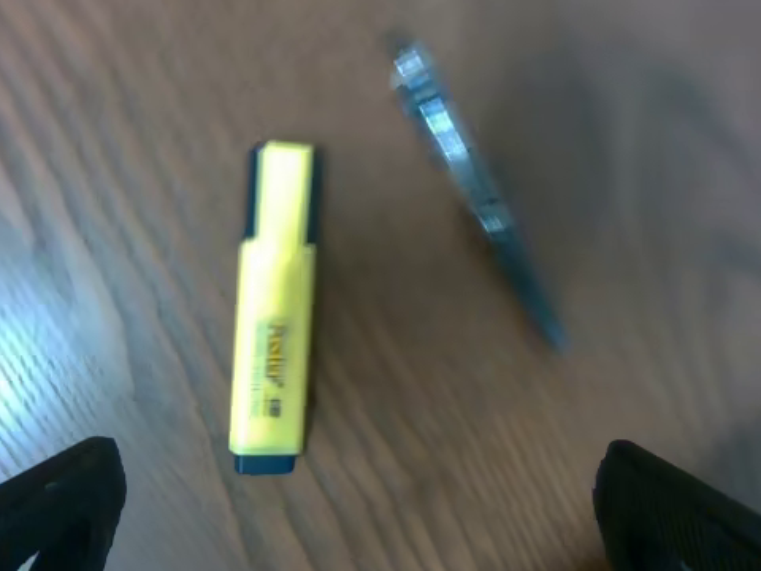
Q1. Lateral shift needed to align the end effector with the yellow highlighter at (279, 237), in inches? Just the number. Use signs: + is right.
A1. -1.0

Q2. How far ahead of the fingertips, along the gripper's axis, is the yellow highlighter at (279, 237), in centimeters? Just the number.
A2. 9.7

